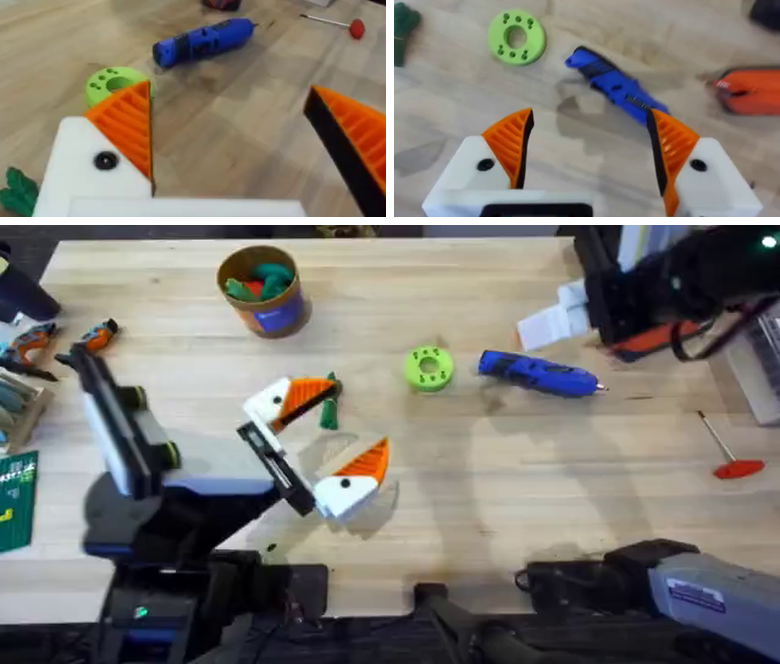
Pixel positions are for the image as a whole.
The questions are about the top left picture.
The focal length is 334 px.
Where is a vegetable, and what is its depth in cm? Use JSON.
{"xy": [19, 189], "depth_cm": 29.8}
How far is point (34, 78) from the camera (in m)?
0.462
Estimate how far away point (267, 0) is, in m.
0.772
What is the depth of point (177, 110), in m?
0.443
